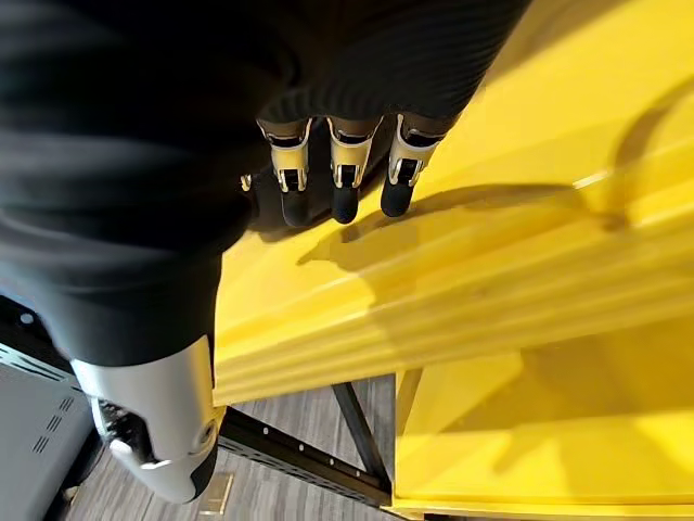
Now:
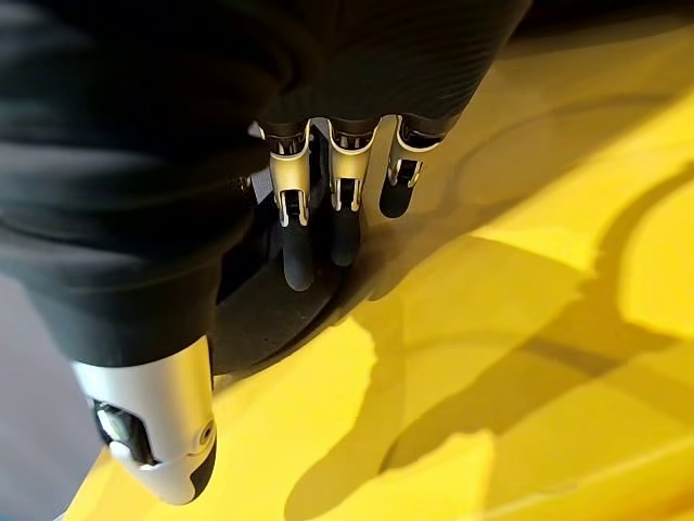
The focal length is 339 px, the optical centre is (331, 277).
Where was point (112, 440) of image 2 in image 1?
on the gripper
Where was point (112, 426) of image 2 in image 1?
on the gripper
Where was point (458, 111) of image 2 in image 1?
on the gripper
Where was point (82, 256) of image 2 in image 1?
on the gripper
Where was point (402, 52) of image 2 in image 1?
on the gripper
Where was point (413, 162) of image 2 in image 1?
on the gripper
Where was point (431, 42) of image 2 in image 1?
on the gripper
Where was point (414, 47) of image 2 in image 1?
on the gripper
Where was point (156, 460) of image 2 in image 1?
on the gripper
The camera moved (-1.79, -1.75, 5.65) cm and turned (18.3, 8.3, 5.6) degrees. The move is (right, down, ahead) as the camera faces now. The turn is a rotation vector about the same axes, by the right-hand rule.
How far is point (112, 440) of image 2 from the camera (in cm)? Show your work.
In image 1: it moves with the camera, so can't triangulate
Depth ≈ 7.6 cm
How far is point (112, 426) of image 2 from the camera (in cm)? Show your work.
In image 1: it moves with the camera, so can't triangulate
Depth ≈ 7.3 cm
